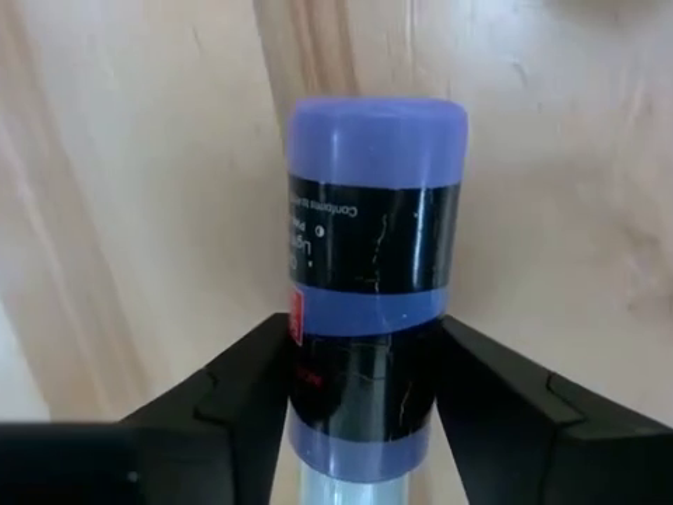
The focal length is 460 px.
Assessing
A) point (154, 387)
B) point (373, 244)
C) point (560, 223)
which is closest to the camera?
point (373, 244)

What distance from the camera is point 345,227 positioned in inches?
3.11

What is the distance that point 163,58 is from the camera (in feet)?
0.339

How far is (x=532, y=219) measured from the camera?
108mm

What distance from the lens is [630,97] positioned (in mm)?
99

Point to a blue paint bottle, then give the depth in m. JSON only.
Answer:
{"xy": [376, 240], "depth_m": 0.079}

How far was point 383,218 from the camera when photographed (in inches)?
3.07

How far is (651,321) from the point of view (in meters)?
0.113

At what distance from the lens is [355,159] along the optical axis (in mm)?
76

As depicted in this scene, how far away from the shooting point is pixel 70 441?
3.4cm

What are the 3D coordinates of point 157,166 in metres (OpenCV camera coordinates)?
(-0.045, -0.021, 0.111)

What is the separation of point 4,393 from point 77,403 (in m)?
0.025

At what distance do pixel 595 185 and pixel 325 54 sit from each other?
0.067 metres

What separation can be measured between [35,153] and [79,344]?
2.16 inches

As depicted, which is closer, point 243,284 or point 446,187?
point 446,187

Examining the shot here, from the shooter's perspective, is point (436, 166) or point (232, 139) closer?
point (436, 166)

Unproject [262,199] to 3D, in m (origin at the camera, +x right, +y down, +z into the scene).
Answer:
(-0.018, -0.013, 0.112)

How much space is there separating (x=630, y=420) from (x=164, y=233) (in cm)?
10.4
